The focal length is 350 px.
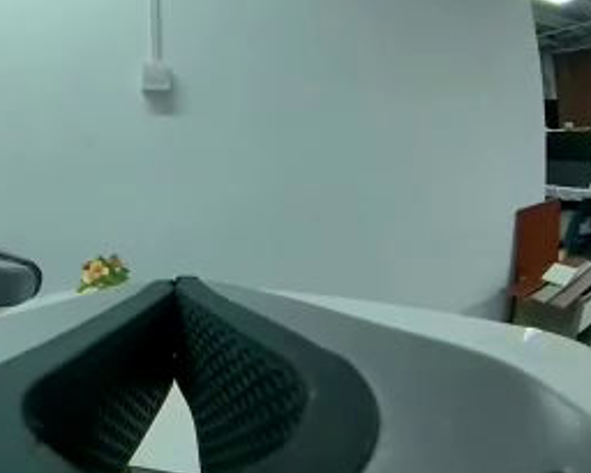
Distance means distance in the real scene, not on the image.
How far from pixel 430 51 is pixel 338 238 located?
2.619 feet

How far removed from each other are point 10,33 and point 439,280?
1.856 meters

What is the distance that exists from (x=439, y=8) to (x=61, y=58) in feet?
4.779

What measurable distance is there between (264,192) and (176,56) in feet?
1.713

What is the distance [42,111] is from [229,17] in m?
0.675

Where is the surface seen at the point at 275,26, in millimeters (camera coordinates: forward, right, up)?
(1001, -30, 666)

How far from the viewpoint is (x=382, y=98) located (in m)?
1.227

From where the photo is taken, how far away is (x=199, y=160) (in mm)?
1032

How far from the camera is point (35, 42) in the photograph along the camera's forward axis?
0.718 m

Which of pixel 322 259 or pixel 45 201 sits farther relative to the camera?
pixel 322 259

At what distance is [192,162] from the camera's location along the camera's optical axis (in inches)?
40.39

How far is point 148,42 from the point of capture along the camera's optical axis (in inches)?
33.79

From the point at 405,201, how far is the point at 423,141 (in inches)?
9.29

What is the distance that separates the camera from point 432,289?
1.563 meters

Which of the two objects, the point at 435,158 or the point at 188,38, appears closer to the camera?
the point at 188,38

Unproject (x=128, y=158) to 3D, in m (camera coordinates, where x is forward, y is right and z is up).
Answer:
(0.944, -0.493, 0.215)

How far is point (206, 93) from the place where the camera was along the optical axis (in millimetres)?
978

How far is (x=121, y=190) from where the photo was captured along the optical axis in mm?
966

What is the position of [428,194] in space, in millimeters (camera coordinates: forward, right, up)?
(1421, 521, 140)

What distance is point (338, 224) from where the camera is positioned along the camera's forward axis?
129.0 cm
